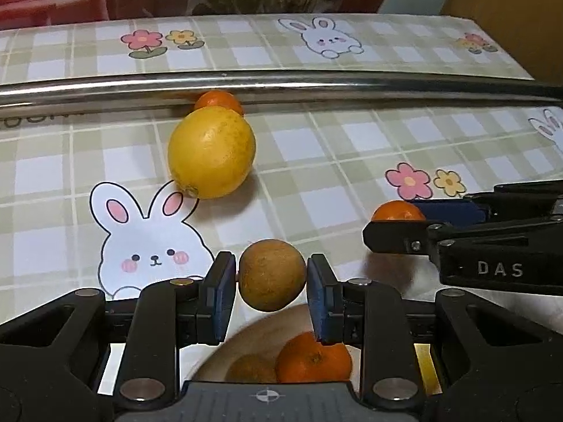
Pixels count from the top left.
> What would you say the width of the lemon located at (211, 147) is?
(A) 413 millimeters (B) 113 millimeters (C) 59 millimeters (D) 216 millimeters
(C)
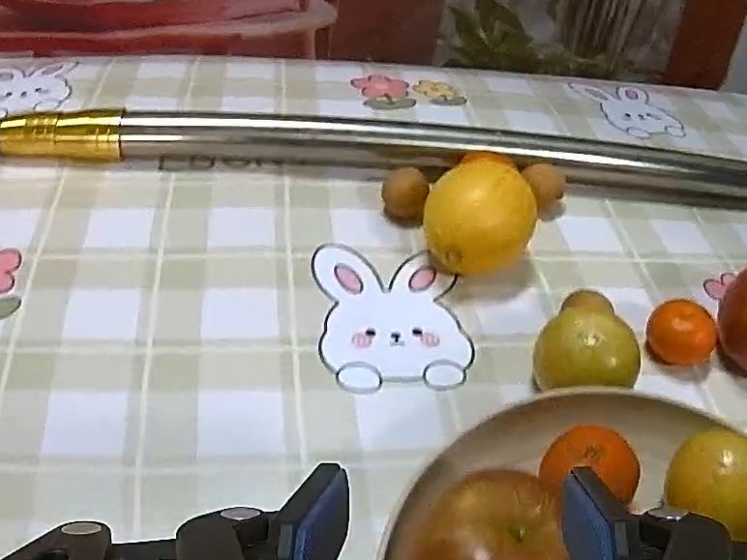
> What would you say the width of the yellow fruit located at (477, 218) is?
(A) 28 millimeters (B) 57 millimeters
(B)
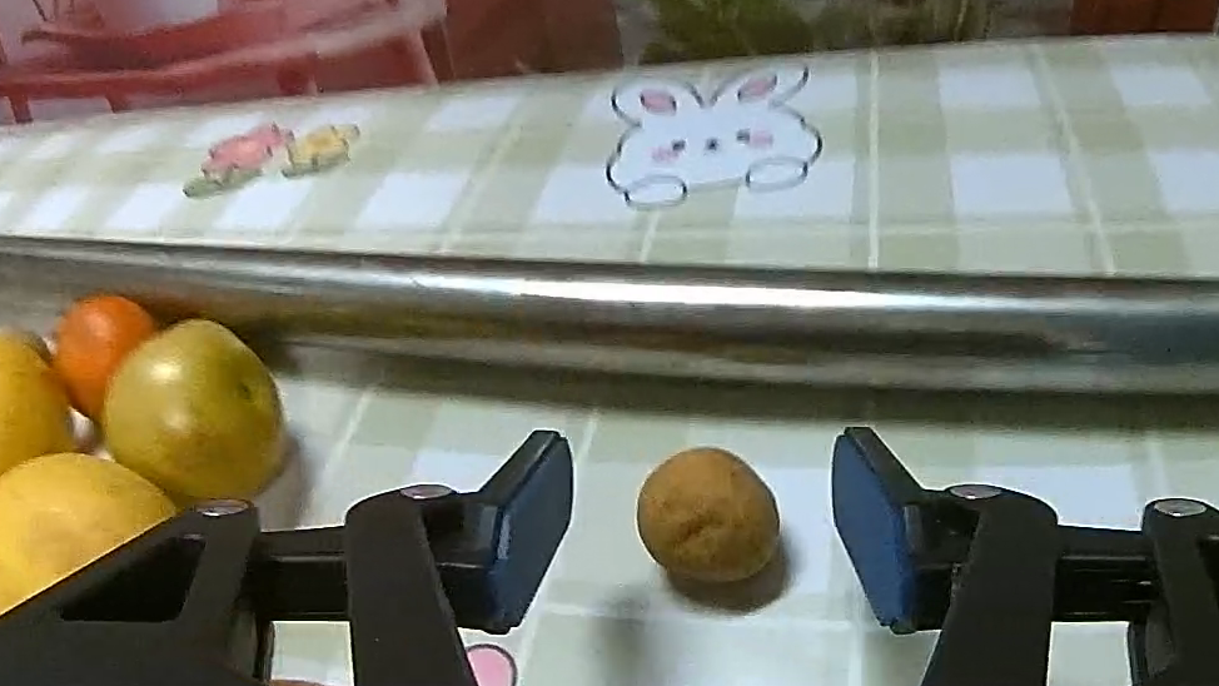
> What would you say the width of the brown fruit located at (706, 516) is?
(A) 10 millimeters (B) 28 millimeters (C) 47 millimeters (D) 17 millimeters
(B)
